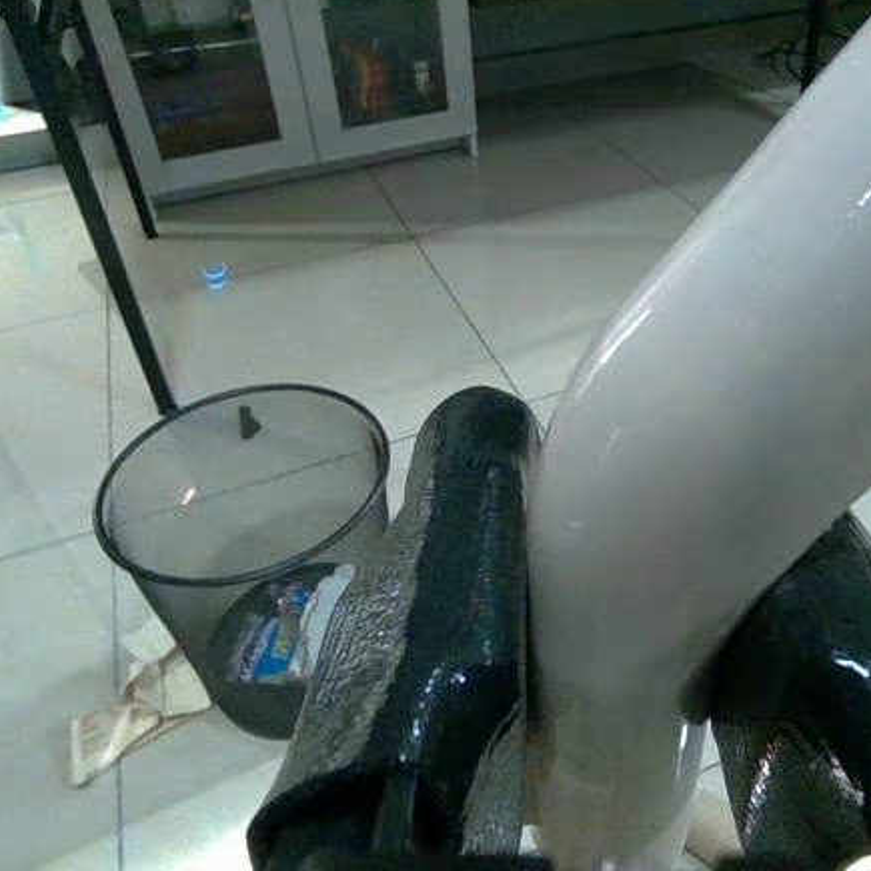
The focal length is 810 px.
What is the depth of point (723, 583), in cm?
6.0
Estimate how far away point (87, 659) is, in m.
0.796
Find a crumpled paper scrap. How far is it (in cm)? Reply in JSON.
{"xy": [125, 713], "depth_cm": 75.1}
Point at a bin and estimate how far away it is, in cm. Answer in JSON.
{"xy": [245, 513], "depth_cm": 82.3}
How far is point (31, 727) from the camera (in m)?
0.747
